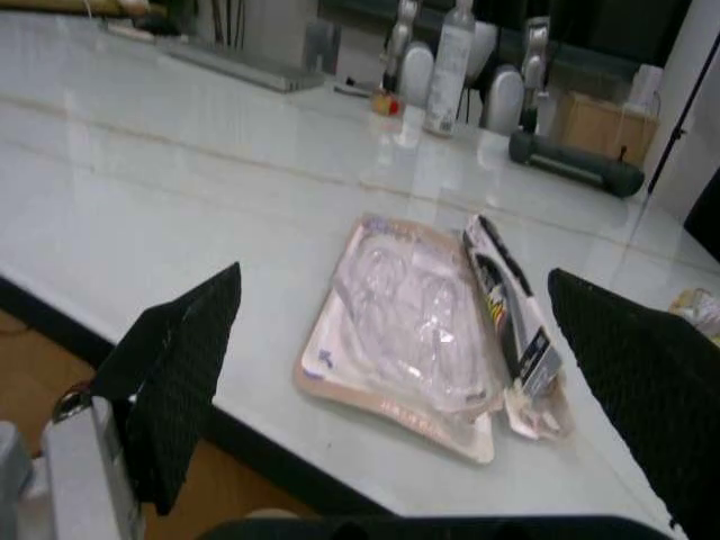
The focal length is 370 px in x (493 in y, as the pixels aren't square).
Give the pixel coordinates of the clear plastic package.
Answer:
[406, 332]

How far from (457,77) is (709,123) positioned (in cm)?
146.2

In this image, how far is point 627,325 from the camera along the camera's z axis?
86 mm

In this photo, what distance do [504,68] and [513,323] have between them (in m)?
0.82

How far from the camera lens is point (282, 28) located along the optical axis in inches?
96.20

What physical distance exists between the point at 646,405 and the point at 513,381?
103 mm

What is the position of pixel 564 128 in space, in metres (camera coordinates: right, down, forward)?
(1.033, -0.523, 1.801)

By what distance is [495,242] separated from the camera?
0.907 ft

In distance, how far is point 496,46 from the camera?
0.88 meters

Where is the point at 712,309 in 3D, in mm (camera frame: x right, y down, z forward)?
(244, 21, 247)

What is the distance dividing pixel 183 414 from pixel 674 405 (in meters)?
0.10

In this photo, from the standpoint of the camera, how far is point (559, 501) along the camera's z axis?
0.14 m

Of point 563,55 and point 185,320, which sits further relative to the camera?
point 563,55

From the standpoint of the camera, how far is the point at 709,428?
2.66 inches

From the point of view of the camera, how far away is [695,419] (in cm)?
7.0

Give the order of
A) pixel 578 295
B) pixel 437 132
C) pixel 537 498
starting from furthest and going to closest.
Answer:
1. pixel 437 132
2. pixel 537 498
3. pixel 578 295

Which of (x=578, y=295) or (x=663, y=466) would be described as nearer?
(x=663, y=466)

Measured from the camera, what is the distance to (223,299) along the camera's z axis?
0.10 m
